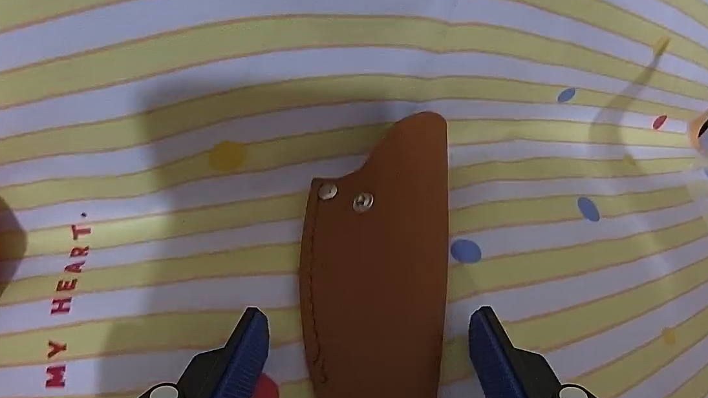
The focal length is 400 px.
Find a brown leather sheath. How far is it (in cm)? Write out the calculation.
Pixel: (372, 256)
Edge pixels: (300, 308), (444, 315)
Size in pixels = √((444 − 300)² + (315 − 308)²) = 144 px
Real size ≈ 4.7 cm
Depth = focal length × real size / size in pixels = 400 × 4.7 / 144 = 13.1 cm
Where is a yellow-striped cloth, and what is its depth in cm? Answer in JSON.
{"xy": [154, 6], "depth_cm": 8.7}
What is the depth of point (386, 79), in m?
0.143
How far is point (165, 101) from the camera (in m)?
0.114
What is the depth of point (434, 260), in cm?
13.3
